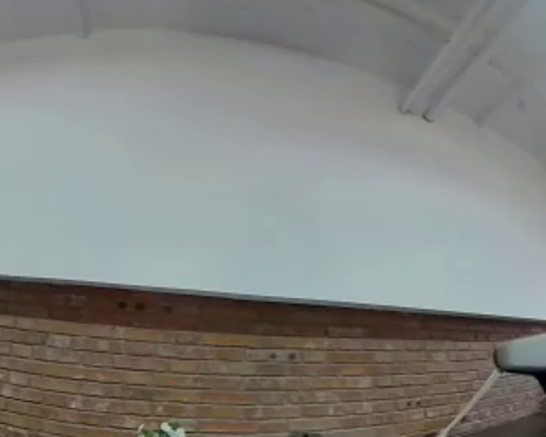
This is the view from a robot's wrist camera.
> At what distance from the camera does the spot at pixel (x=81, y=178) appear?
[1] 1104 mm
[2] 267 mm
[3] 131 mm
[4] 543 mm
1
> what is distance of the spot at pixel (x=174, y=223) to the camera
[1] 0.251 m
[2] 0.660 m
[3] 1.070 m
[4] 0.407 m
3
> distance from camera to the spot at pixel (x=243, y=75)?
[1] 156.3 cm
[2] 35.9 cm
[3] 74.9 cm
1
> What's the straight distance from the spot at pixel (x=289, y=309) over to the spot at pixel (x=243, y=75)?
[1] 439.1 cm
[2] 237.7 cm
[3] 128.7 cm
3
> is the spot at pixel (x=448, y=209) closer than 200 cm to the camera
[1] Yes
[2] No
1
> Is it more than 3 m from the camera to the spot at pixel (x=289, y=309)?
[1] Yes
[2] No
2
